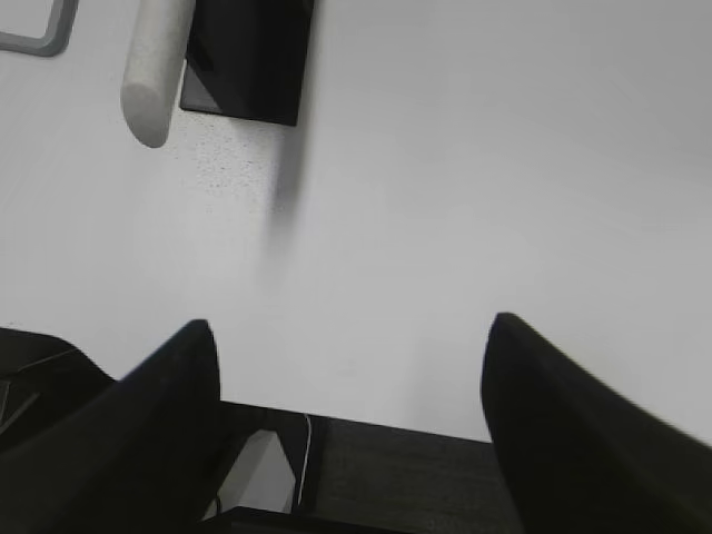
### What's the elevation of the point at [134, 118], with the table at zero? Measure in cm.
14.6 cm

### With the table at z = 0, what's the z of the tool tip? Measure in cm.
23.8 cm

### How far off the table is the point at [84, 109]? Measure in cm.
0.0 cm

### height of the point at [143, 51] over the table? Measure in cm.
15.2 cm

